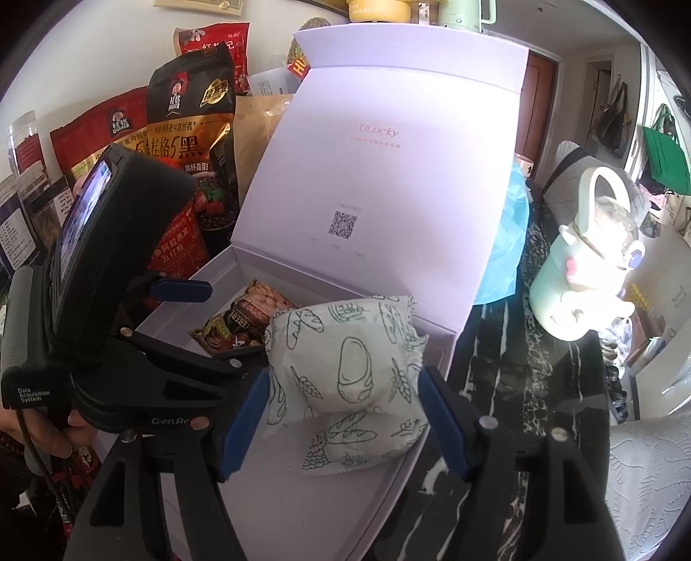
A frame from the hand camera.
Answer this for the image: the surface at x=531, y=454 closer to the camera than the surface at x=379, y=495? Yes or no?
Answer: Yes.
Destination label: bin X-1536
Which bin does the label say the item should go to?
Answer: The item should go to bin X-1536.
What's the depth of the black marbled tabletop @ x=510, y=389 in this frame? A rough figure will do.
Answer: The camera is 8 in from the black marbled tabletop @ x=510, y=389.
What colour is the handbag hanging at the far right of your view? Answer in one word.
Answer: Green
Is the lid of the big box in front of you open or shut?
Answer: Open
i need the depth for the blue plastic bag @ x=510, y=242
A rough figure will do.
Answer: I'd say 8 in.
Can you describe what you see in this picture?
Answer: An open pale lilac box holding a patterned white packet and a smaller snack packet sits on a black marbled surface, with a hand-held gripper reaching in and food bags standing behind it.
